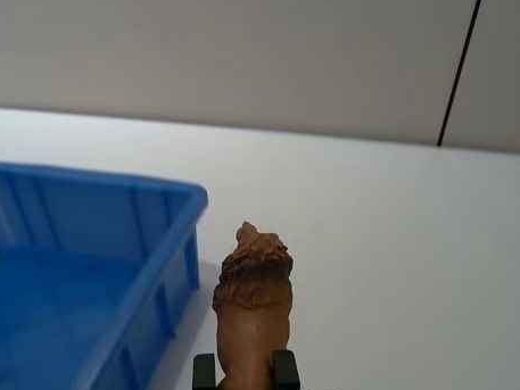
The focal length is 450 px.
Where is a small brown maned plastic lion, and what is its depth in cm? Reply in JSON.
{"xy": [252, 297], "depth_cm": 17.7}
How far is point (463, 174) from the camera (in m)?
0.42
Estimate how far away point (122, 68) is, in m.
0.51
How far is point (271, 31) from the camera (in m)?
0.45
